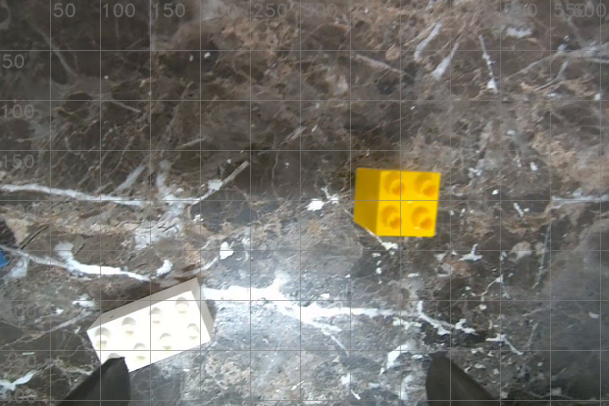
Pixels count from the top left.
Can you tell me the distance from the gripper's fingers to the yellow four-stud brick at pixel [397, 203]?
100 millimetres

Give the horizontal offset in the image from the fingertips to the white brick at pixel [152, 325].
left by 72 millimetres

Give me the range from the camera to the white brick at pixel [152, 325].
177 millimetres

